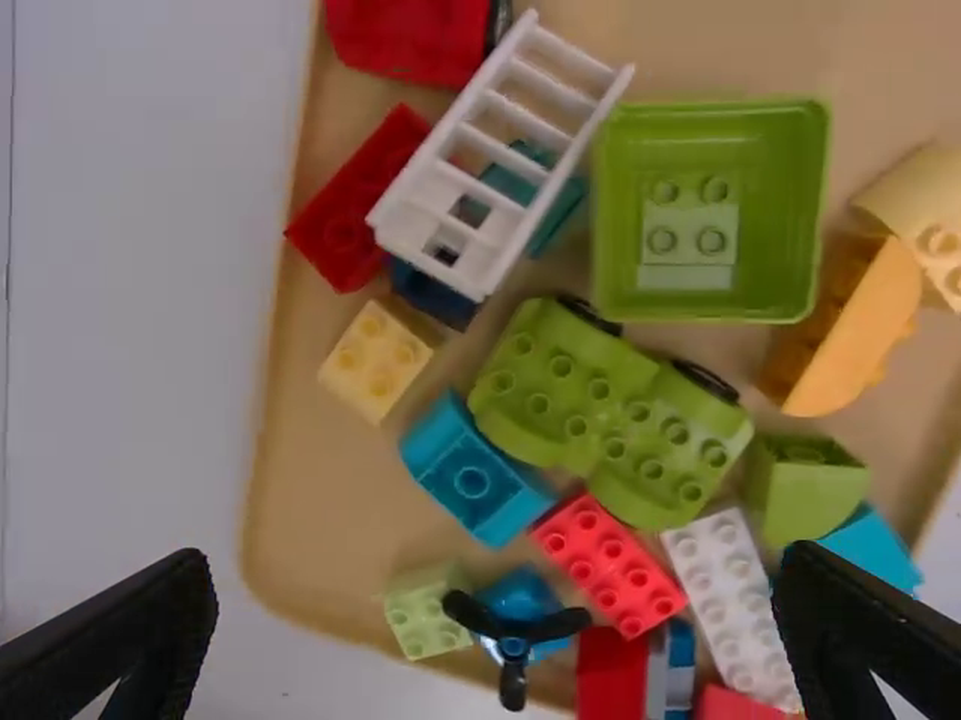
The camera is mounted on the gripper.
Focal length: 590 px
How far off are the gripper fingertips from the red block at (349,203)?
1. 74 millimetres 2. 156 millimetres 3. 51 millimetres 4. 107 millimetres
2. 156 millimetres
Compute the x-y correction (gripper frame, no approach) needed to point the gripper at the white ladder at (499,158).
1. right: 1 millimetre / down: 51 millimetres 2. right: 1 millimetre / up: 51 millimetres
2. right: 1 millimetre / up: 51 millimetres
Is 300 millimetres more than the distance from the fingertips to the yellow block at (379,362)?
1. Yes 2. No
1. Yes
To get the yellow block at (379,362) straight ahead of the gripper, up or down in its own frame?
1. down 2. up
1. down
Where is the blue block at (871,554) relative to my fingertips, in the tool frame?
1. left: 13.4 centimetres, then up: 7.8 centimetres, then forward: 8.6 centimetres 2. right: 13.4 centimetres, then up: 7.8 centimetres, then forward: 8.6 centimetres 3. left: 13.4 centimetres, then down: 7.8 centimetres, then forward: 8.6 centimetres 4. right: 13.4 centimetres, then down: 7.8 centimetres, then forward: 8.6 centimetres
4. right: 13.4 centimetres, then down: 7.8 centimetres, then forward: 8.6 centimetres
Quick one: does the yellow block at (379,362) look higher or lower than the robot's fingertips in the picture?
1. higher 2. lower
1. higher
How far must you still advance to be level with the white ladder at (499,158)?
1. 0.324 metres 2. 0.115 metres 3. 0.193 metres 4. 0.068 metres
2. 0.115 metres
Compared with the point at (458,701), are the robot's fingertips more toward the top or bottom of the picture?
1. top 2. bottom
1. top
